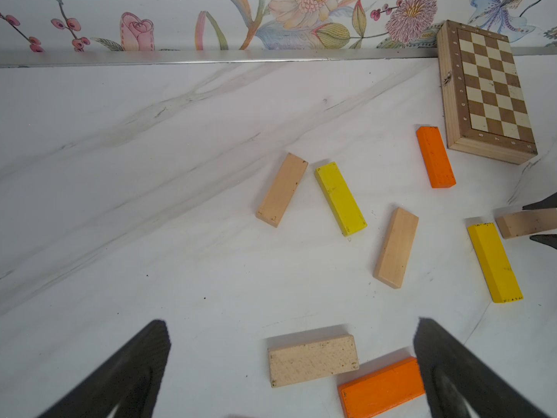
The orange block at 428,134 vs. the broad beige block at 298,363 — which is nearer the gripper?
broad beige block

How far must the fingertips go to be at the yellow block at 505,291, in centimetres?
33.4

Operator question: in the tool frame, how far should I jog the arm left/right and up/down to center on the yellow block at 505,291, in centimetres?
right: 25.1; down: 15.2

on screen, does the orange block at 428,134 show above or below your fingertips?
above

